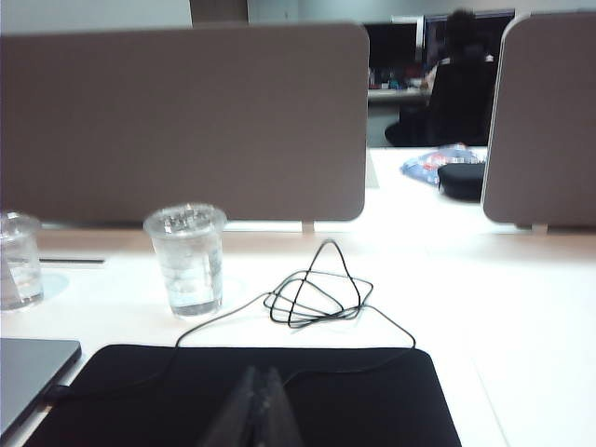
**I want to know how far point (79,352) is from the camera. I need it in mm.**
454mm

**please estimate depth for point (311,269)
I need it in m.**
0.639m

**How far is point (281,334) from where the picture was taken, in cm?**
49.2cm

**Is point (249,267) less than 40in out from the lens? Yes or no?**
Yes

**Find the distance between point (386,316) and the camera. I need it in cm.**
51.9cm

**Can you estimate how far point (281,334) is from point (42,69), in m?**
0.585m

